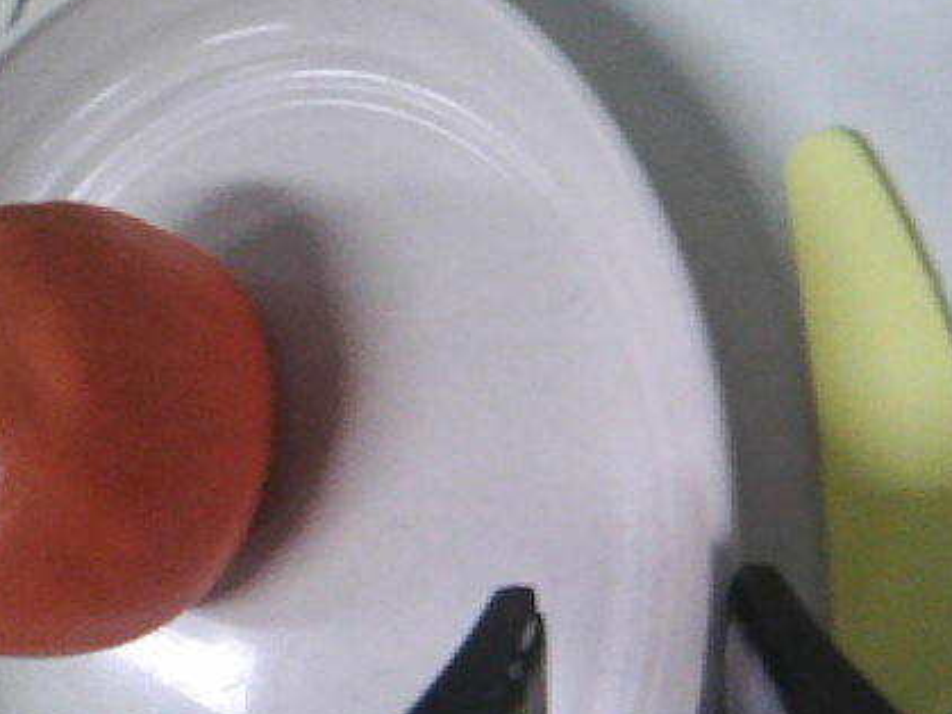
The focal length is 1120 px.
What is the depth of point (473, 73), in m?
0.180
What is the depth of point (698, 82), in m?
0.165
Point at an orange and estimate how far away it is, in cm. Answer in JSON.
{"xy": [92, 410], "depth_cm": 14.8}
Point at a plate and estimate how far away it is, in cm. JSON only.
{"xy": [294, 92], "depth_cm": 20.1}
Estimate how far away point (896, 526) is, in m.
0.141
